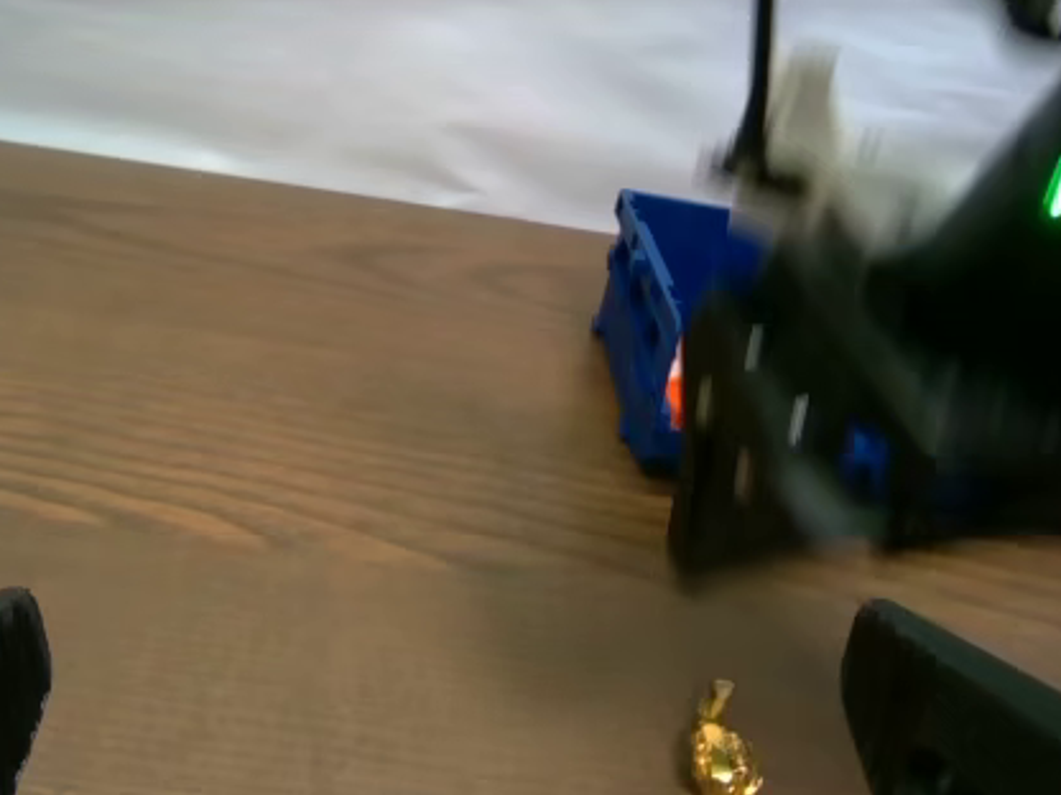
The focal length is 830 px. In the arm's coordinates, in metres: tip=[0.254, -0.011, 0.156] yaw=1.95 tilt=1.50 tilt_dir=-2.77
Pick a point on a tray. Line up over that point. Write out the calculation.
Tray: pixel (654, 301)
Where the gripper would land: below the image
Gap right in the image ≈ 0.103 m
Gap up in the image ≈ 0.284 m
Image right, in the arm's axes = (cos(yaw), sin(yaw)) = (cos(1.95), sin(1.95)) = (-0.370, 0.929)
Image up, in the arm's axes = (-sin(yaw), cos(yaw)) = (-0.929, -0.370)
Move = gap right × image right + gap up × image up = 0.103 × (-0.370, 0.929) + 0.284 × (-0.929, -0.370) = (-0.302, -0.009) m
New position = tip + move = (0.254, -0.011) + (-0.302, -0.009) = (-0.048, -0.020) m
Length of the move = √((-0.302)² + (-0.009)²) = 0.302 m
Already lined up (within 0.02 m)? 0.302 ≥ 0.02, so no
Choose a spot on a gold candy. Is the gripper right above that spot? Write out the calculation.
Gold candy: pixel (728, 745)
Where the gripper would land: below the image
Gap right in the image ≈ 0.116 m
Gap up in the image ≈ 0.101 m
Image right, in the arm's axes = (cos(yaw), sin(yaw)) = (cos(1.95), sin(1.95)) = (-0.370, 0.929)
Image up, in the arm's axes = (-sin(yaw), cos(yaw)) = (-0.929, -0.370)
Move = gap right × image right + gap up × image up = 0.116 × (-0.370, 0.929) + 0.101 × (-0.929, -0.370) = (-0.137, 0.070) m
New position = tip + move = (0.254, -0.011) + (-0.137, 0.070) = (0.117, 0.059) m
Length of the move = √((-0.137)² + 0.070²) = 0.154 m
Lined up (within 0.02 m)? 0.154 ≥ 0.02, so no
